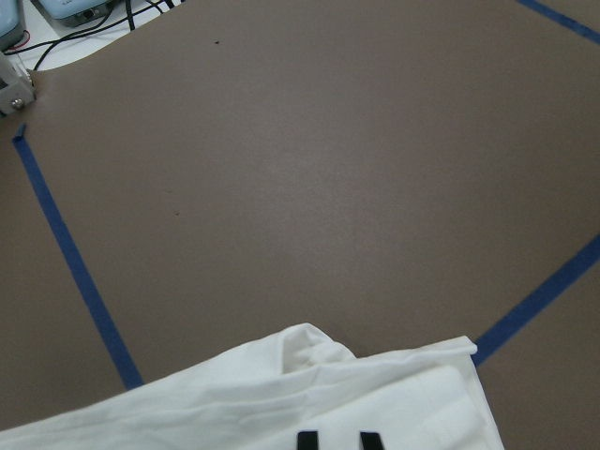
Camera-to-point at (440, 348) range, in mm? Digits only. Answer: 223
Tell me by how much the point at (191, 135) is farther from the camera than the point at (333, 334). In mm, please. Digits only. Answer: 94
distance from camera to the point at (392, 322), in mm? Digits only. Answer: 237
From where this photo was taken, how far away is the point at (277, 20), in mm? Digits only. Answer: 388
I need to know: is the point at (229, 38) over 600 mm from the camera? Answer: Nope.
Report the point-to-point distance between the point at (277, 20) and the point at (191, 135). In mm, please. Digits only. Answer: 142
